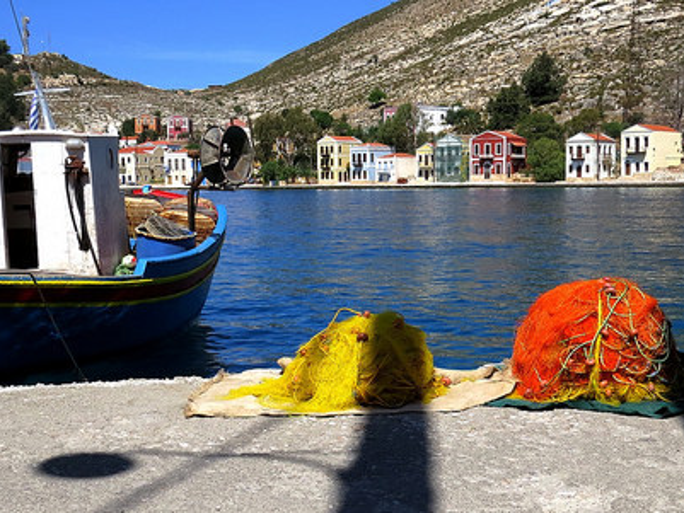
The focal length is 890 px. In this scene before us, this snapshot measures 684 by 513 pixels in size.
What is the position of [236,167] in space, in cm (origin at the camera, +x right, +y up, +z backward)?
(-177, 148, -1485)

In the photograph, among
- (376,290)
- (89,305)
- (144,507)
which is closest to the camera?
(144,507)

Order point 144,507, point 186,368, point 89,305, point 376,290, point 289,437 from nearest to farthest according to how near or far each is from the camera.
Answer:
point 144,507
point 289,437
point 89,305
point 186,368
point 376,290

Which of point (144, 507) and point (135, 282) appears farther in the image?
point (135, 282)

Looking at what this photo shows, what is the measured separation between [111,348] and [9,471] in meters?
6.82

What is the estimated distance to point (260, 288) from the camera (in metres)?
22.9

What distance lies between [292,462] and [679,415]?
271 centimetres

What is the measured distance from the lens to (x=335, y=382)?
21.7ft

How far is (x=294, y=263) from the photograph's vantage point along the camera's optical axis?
29.0m

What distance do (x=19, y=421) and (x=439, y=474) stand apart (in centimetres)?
306

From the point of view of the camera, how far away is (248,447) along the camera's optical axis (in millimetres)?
5561

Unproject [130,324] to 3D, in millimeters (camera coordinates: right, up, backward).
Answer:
(-2848, -919, -11984)

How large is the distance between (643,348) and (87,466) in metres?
3.95

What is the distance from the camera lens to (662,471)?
4.97 metres

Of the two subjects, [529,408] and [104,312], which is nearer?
[529,408]

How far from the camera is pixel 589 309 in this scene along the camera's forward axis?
21.9 feet

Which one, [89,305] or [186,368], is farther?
[186,368]

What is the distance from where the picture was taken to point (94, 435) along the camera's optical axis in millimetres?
5861

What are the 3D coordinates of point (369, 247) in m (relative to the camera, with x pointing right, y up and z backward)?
(1.03, 0.32, -33.49)

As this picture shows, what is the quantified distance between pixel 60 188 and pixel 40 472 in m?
6.89

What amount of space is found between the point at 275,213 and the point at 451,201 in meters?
15.9

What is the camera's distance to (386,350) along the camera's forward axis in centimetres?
672

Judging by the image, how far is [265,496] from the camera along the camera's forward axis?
469 cm
